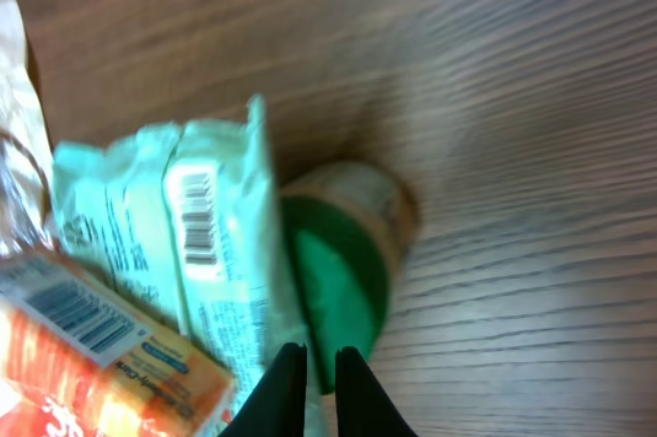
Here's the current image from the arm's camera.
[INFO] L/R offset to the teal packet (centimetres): left by 4.2
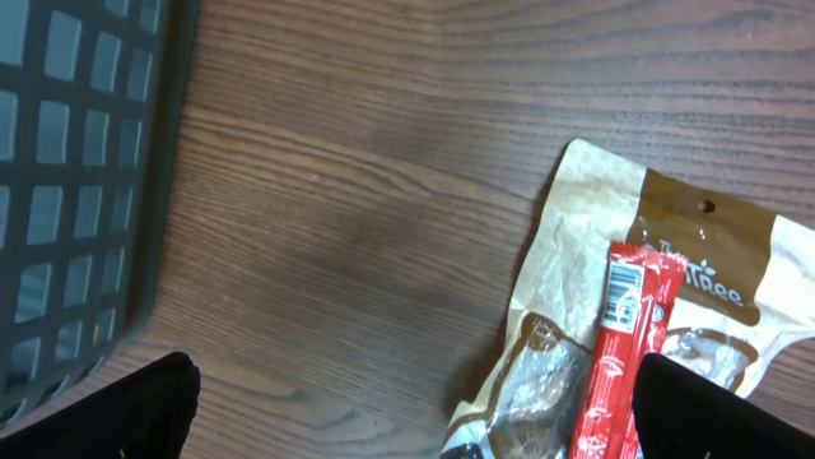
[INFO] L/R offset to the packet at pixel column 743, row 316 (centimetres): right by 16.7
